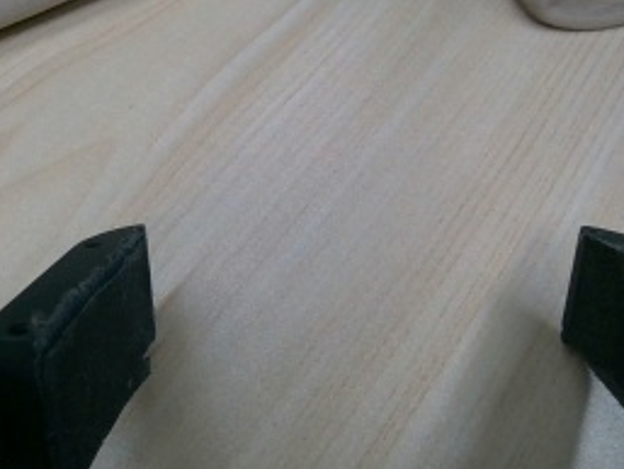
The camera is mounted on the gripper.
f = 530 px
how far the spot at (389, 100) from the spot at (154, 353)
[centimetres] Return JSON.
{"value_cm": 8.2}

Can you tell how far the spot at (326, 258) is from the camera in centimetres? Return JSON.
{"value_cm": 11.4}

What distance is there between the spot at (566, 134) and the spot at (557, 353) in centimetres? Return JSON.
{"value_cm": 5.5}

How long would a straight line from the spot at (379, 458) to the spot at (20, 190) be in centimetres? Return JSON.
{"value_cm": 9.7}

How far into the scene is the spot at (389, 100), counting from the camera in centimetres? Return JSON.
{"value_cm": 13.3}

